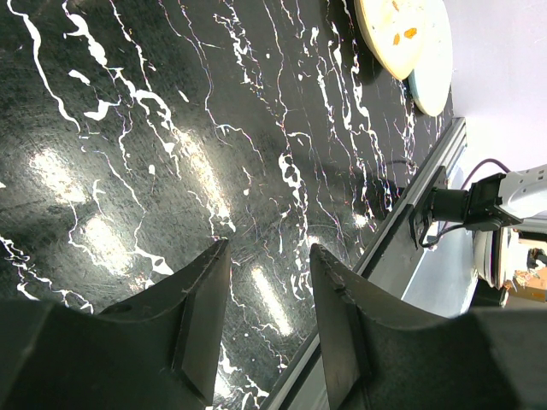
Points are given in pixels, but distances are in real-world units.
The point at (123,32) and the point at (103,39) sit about 14 millimeters from each other.
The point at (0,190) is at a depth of 169 millimeters.
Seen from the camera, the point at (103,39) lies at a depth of 199 millimeters.
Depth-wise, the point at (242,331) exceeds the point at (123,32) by 99 millimeters.
